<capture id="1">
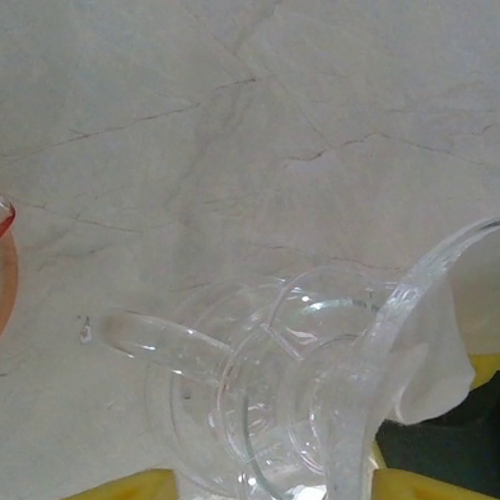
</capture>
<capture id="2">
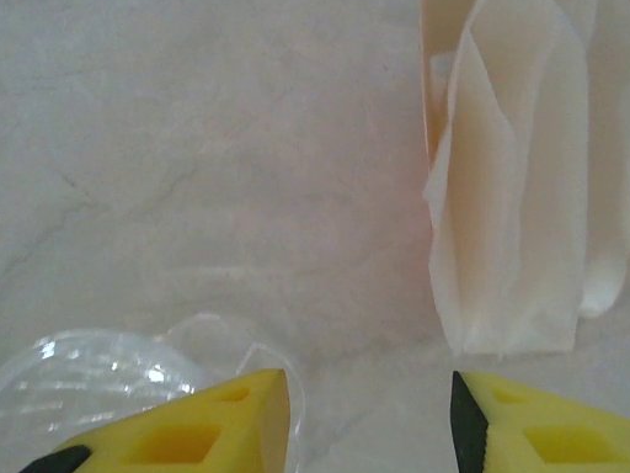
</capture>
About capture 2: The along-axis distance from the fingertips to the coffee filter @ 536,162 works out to 1.8in.
